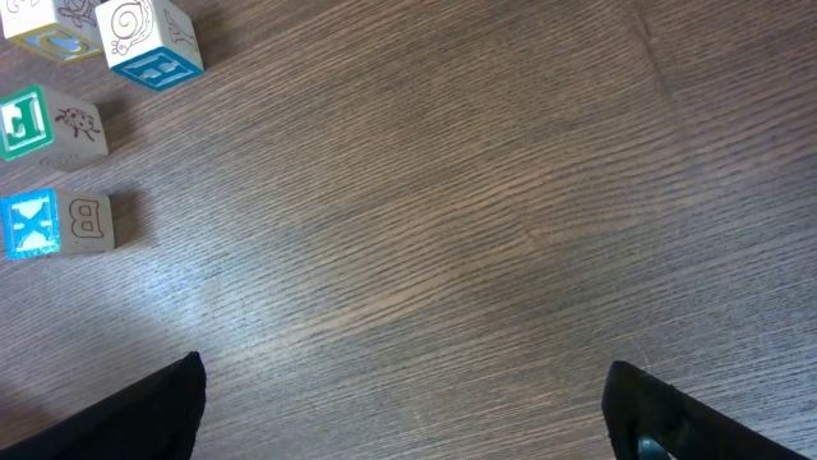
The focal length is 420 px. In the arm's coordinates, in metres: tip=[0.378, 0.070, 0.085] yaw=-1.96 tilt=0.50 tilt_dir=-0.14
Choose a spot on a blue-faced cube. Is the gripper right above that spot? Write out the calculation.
Blue-faced cube: pixel (146, 27)
Going straight down, the gripper lands at: (434, 315)
Gap right in the picture ≈ -0.128 m
Gap up in the picture ≈ 0.131 m
Picture right, in the arm's axes = (cos(yaw), sin(yaw)) = (cos(-1.96), sin(-1.96)) = (-0.379, -0.925)
Picture up, in the arm's axes = (-sin(yaw), cos(yaw)) = (0.925, -0.379)
Move = gap right · picture right + gap up · picture up = -0.128 · (-0.379, -0.925) + 0.131 · (0.925, -0.379) = (0.170, 0.069) m
New position = tip + move = (0.378, 0.070) + (0.170, 0.069) = (0.548, 0.139) m
Distance to move = √(0.170² + 0.069²) = 0.183 m
Lined up (within 0.02 m)? 0.183 ≥ 0.02, so no
